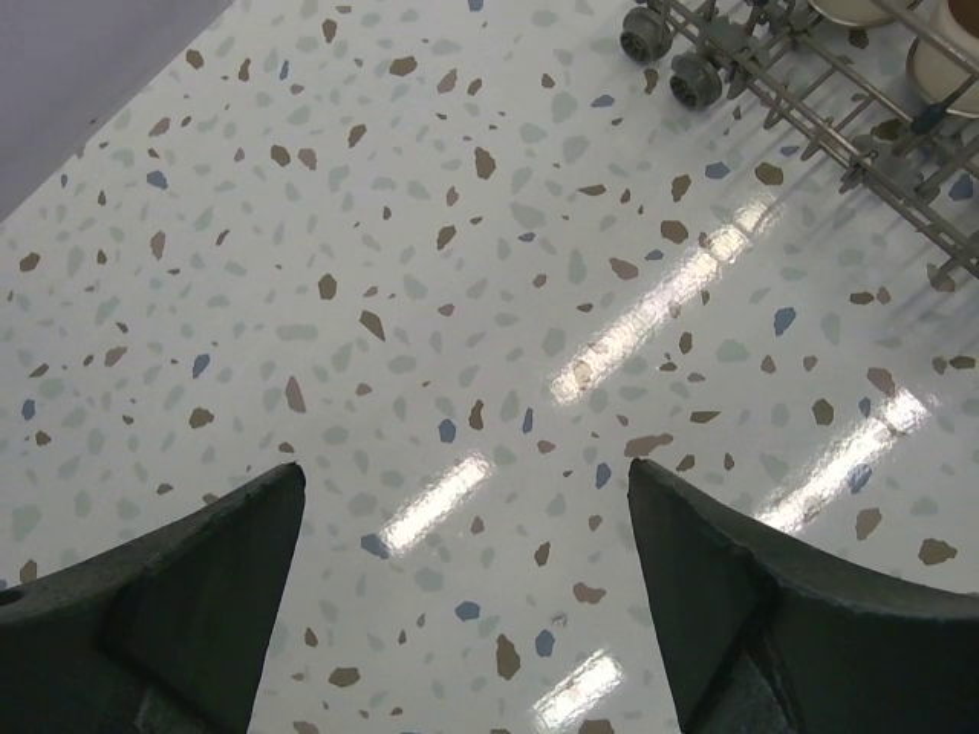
Measured against the claw, the beige tumbler located at column 936, row 75 lies right.
Along where the gripper points, the separation between its tips and the beige tumbler located at column 936, row 75 is 25.4 centimetres.
